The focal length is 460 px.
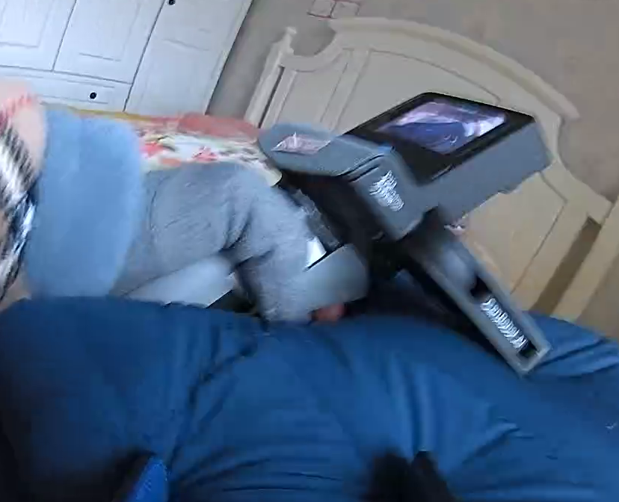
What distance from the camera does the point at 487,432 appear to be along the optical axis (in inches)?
5.45

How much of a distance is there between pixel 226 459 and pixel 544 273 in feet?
4.121

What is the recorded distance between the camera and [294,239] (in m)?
0.178

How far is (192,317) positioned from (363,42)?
1.728 metres

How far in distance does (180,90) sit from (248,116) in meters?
0.427

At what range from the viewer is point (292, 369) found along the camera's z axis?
0.443 feet

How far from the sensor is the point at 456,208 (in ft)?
0.607

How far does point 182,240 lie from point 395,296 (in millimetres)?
93

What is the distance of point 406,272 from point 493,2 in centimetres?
154.5

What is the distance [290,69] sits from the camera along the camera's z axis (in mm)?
1895

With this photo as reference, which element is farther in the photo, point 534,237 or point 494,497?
point 534,237

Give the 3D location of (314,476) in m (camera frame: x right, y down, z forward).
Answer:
(0.002, 0.057, 0.107)

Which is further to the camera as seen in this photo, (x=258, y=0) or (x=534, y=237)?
(x=258, y=0)

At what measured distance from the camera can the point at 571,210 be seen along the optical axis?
1.123 meters

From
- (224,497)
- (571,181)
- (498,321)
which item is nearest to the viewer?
(224,497)

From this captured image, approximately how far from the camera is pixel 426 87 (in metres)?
1.451

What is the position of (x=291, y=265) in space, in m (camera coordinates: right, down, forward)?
(-0.007, 0.006, 0.178)

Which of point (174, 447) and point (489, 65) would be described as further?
point (489, 65)

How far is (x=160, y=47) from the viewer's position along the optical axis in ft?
6.516

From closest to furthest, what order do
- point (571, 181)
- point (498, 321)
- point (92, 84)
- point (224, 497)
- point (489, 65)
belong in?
point (224, 497), point (498, 321), point (571, 181), point (489, 65), point (92, 84)

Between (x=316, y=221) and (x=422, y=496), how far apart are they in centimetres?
11.5

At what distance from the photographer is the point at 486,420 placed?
143 mm

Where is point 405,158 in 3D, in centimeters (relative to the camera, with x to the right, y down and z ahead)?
(4.0, -4.0, 19.0)
